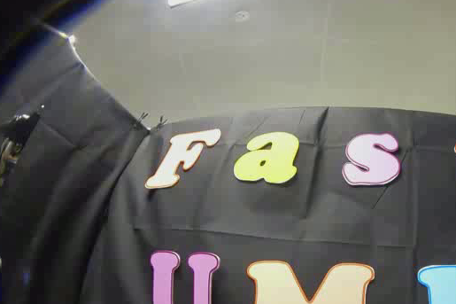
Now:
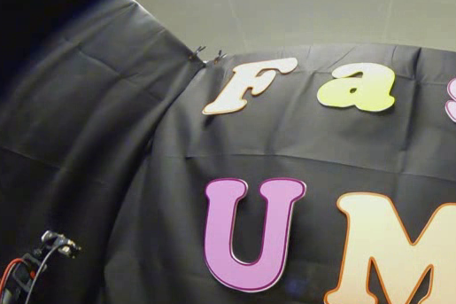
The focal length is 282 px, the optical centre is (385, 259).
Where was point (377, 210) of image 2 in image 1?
[279, 275]
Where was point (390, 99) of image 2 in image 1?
[292, 170]
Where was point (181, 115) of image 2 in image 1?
[129, 186]
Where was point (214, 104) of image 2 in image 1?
[154, 178]
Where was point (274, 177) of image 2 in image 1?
[197, 251]
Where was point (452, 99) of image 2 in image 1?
[348, 161]
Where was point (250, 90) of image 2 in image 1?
[181, 165]
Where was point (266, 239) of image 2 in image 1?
[195, 302]
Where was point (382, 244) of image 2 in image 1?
[284, 303]
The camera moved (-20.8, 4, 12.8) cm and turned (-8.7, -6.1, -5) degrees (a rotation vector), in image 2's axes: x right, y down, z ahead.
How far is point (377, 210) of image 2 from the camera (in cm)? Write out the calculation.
Same point in image 1: (279, 275)
Lens distortion: too large to triangulate
Depth ≈ 69.3 cm
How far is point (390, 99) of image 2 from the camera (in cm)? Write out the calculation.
Same point in image 1: (292, 170)
Lens distortion: too large to triangulate
Depth ≈ 76.1 cm
